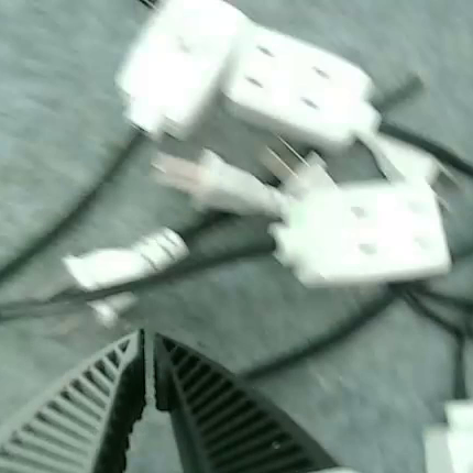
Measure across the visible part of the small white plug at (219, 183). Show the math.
True span ≈ 1.8 cm
Edges: (206, 207), (229, 165)
Apparent span = √((229 − 206)² + (207 − 165)²) = 48 px
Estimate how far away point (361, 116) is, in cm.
19.1
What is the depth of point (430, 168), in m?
0.199
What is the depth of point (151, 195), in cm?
18.8
